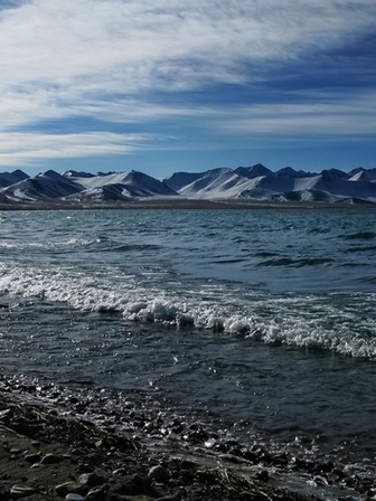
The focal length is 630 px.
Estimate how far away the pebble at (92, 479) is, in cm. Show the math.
Edge pixels: (78, 481), (105, 478)
Actual size ≈ 20.1 cm
Size in the image = √((105 - 78)² + (481 - 478)²) = 27 px
Distance from the camera = focal length × actual size / size in the image = 630 × 20.1 / 27 = 469.0 cm
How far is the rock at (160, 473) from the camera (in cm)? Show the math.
Edge pixels: (147, 474), (170, 474)
Actual size ≈ 18.2 cm
Size in the image = 170 - 147 = 23 px
Distance from the camera = focal length × actual size / size in the image = 630 × 18.2 / 23 = 498.5 cm
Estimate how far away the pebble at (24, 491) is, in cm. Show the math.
Edge pixels: (9, 495), (36, 490)
Actual size ≈ 18.6 cm
Size in the image = √((36 - 9)² + (495 - 490)²) = 27 px
Distance from the camera = focal length × actual size / size in the image = 630 × 18.6 / 27 = 434.0 cm
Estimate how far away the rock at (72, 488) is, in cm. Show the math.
Edge pixels: (53, 489), (86, 490)
Actual size ≈ 23.3 cm
Size in the image = √((86 - 53)² + (490 - 489)²) = 33 px
Distance from the camera = focal length × actual size / size in the image = 630 × 23.3 / 33 = 444.8 cm
